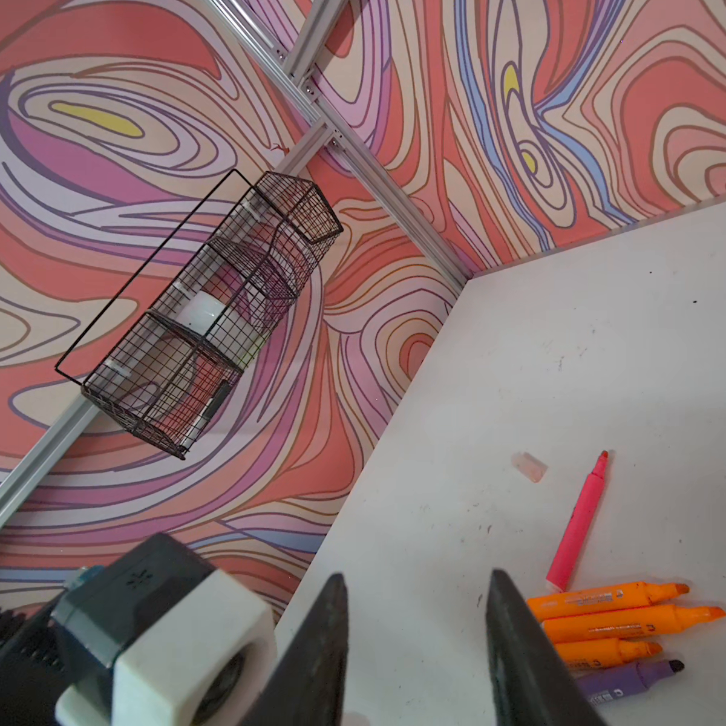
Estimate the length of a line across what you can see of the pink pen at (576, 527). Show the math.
Real size ≈ 12.1 cm
Opposite edges: (553, 590), (605, 451)
Size in the image = √((605 − 553)² + (590 − 451)²) = 148 px
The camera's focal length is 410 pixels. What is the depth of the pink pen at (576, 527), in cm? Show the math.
Distance = focal length × real size / size in the image = 410 × 12.1 / 148 = 33.5 cm
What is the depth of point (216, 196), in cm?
63.0
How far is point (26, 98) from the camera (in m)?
0.52
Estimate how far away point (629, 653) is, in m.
0.27
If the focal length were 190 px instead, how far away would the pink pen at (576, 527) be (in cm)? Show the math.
Distance = focal length × real size / size in the image = 190 × 12.1 / 148 = 15.5 cm
